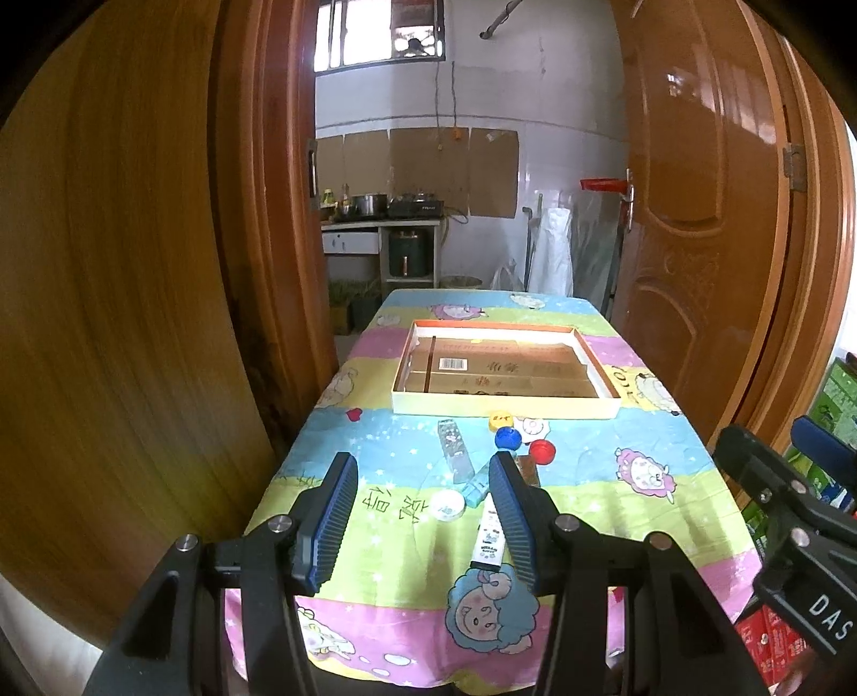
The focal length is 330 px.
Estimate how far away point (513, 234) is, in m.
2.11
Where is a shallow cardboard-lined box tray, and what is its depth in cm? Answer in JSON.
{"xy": [505, 370], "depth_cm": 48.2}
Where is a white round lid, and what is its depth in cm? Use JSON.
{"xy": [448, 505], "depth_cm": 28.3}
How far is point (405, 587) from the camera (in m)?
0.22
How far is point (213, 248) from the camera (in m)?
0.22
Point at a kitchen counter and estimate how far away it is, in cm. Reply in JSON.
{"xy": [382, 223], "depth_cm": 169.9}
